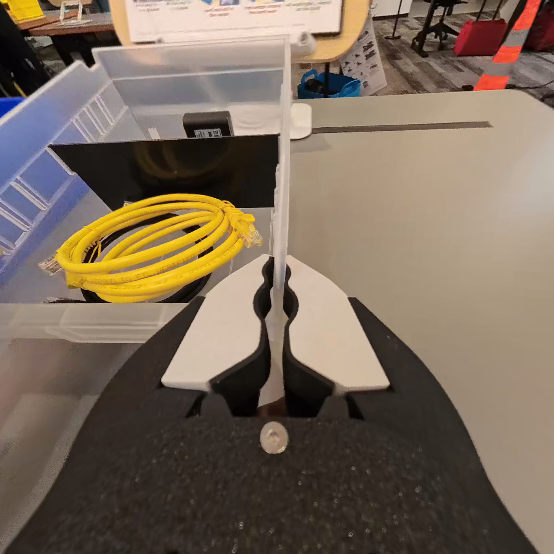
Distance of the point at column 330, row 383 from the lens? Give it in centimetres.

6.4 centimetres.

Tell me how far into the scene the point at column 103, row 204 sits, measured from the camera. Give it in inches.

10.8 inches.

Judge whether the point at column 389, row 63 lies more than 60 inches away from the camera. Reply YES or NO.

YES.

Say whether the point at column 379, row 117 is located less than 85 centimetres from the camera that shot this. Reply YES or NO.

YES.

